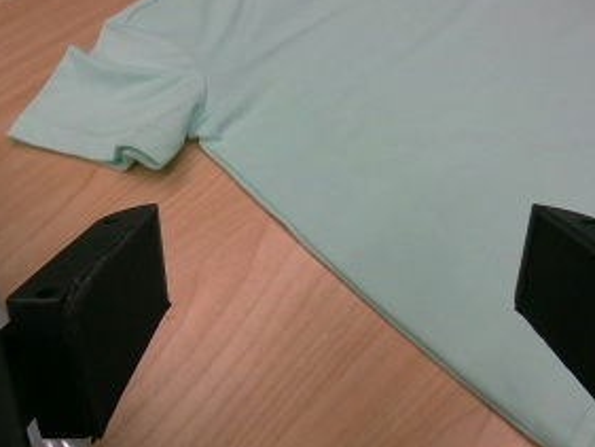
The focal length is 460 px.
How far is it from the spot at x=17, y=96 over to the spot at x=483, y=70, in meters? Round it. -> 0.30 m
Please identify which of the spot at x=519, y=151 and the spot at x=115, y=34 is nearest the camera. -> The spot at x=519, y=151
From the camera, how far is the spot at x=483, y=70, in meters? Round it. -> 0.28 m
